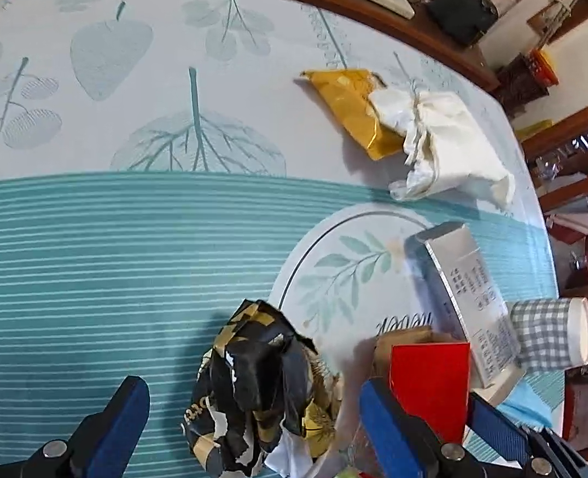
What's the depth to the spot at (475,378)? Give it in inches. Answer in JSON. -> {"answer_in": 7.3}
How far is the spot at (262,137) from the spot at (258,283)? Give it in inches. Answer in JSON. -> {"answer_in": 3.6}
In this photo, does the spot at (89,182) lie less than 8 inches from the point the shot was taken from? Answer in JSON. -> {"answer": true}
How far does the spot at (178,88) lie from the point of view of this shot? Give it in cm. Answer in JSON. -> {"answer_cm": 18.7}
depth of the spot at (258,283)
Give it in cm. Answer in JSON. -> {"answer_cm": 17.0}
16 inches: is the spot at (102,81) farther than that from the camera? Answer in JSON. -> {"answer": false}
